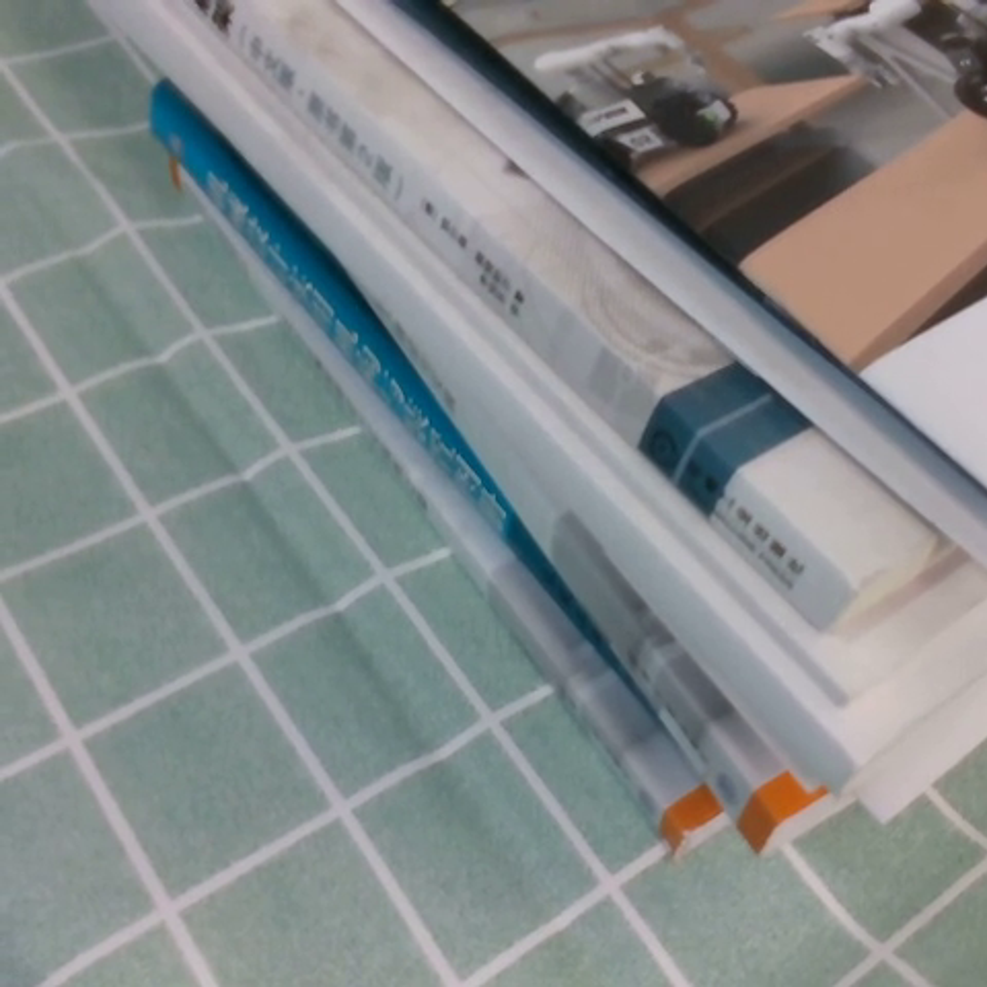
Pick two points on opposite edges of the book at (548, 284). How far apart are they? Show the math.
Real size ≈ 2.3 cm
Opposite edges: (509, 325), (594, 238)
Size in pixels = √((594 − 509)² + (325 − 238)²) = 122 px
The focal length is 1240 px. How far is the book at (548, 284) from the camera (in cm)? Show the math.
Distance from the camera = focal length × real size / size in pixels = 1240 × 2.3 / 122 = 23.4 cm
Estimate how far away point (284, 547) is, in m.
0.29
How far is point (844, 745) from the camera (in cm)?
20.5
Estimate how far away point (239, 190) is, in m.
0.31
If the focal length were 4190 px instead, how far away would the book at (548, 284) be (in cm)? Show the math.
Distance from the camera = focal length × real size / size in pixels = 4190 × 2.3 / 122 = 79.0 cm
